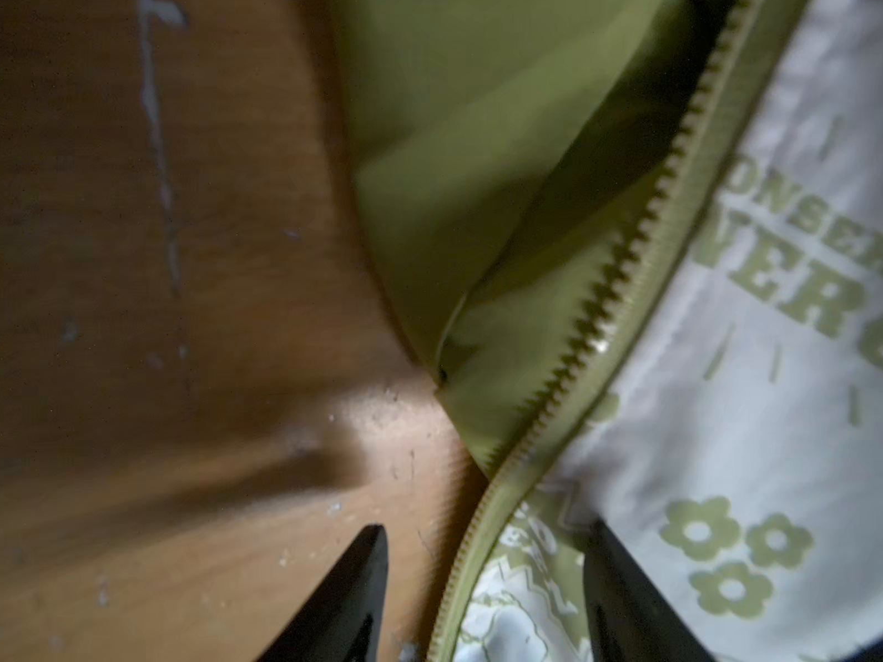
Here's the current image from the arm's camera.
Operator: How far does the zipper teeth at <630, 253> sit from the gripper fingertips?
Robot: about 3.0in
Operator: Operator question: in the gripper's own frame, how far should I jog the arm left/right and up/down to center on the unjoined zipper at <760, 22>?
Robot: right by 1.6in, up by 4.0in
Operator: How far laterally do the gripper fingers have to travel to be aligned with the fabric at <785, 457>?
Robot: right by 2.5in
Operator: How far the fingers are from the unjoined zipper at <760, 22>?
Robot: about 4.3in
